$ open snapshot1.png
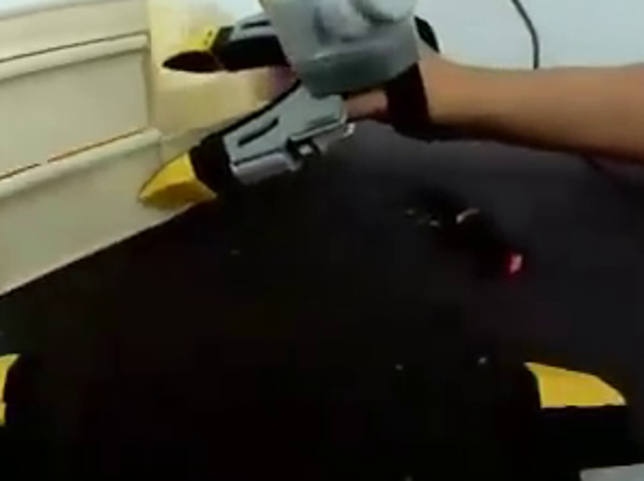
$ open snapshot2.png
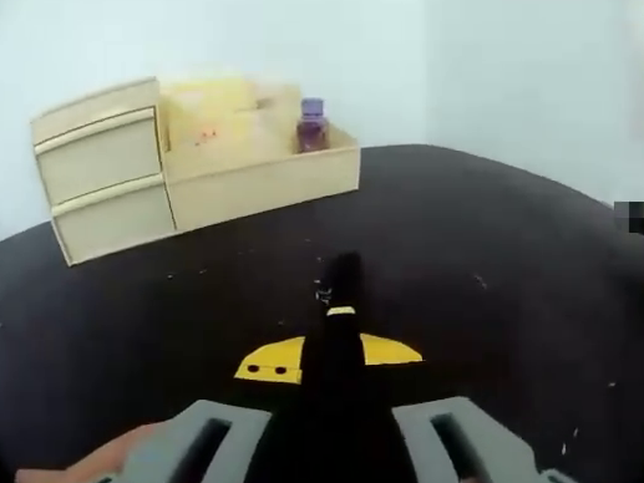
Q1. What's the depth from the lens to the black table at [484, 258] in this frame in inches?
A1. 7.1

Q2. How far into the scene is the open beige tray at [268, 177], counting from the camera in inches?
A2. 9.9

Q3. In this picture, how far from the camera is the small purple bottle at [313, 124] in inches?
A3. 11.0

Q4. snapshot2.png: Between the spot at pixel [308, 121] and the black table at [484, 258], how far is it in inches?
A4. 9.1

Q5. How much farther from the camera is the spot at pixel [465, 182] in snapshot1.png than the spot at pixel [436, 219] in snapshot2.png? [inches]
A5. 3.1

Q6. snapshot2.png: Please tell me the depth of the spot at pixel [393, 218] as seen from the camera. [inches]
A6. 9.7

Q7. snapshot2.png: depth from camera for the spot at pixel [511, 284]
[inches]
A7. 5.9

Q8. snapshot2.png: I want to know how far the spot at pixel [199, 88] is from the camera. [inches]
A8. 10.8

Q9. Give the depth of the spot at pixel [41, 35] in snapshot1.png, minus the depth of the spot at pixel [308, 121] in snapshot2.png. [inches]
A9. -3.9

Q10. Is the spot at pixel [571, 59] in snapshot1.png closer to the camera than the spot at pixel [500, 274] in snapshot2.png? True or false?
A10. False

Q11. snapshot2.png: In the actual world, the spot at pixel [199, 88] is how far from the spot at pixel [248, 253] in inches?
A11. 9.6

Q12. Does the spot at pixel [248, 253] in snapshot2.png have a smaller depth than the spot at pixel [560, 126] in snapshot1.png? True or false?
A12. True

